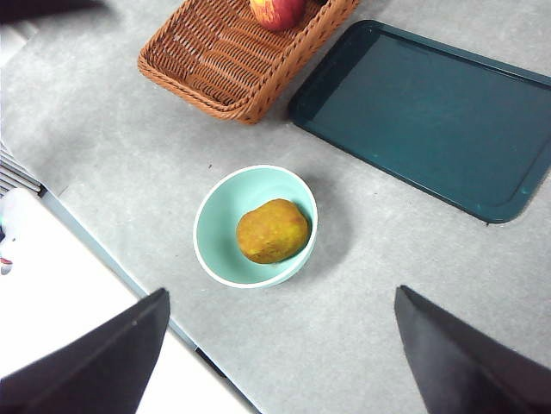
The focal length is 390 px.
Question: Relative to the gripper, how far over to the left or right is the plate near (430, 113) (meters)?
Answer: Right 0.155 m.

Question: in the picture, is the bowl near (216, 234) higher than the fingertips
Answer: Yes.

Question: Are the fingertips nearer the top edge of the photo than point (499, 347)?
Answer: Yes.

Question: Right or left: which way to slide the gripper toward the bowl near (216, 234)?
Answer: Left.

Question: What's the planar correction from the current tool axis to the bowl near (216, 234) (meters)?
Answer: Left 0.065 m, down 0.091 m.

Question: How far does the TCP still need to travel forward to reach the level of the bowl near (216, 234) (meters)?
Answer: ~0.240 m.

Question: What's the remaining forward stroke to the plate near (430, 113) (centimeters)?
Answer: ~30.9 cm.

